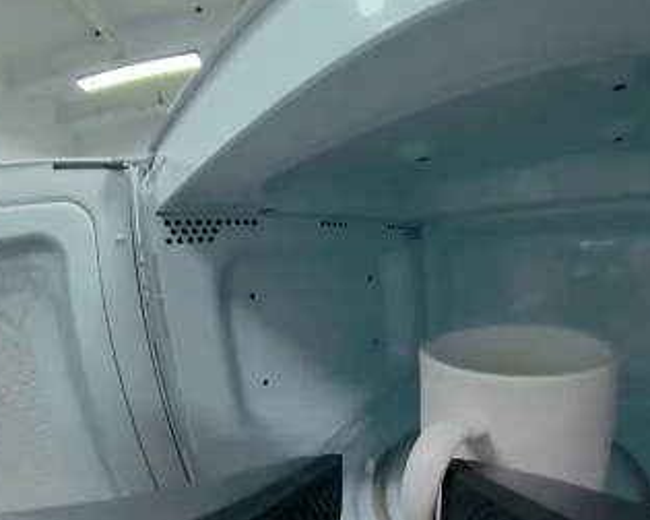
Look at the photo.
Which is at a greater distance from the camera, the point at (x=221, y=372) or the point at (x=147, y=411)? Of the two, the point at (x=221, y=372) and the point at (x=147, y=411), the farther is the point at (x=221, y=372).
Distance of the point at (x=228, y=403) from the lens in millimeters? The point at (x=228, y=403) is at a depth of 187 mm.
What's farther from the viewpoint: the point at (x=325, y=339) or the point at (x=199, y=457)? Between the point at (x=325, y=339) and the point at (x=199, y=457), the object deeper in the scene is the point at (x=325, y=339).
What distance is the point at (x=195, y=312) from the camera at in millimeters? Looking through the camera, the point at (x=195, y=312) is about 180 mm away.
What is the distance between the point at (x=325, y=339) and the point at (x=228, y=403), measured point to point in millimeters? As the crow flies, the point at (x=325, y=339) to the point at (x=228, y=403) is 96 mm.
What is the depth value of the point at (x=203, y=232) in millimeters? From the viewpoint of this photo, the point at (x=203, y=232) is 191 mm away.
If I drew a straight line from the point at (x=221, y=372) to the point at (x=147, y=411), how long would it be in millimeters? The straight-line distance between the point at (x=221, y=372) and the point at (x=147, y=411) is 49 mm.
